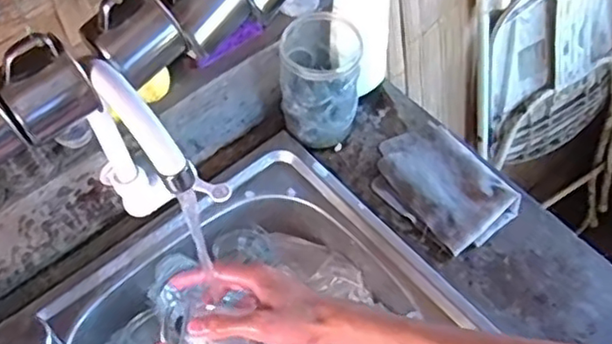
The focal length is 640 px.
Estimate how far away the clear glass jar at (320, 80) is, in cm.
81.8
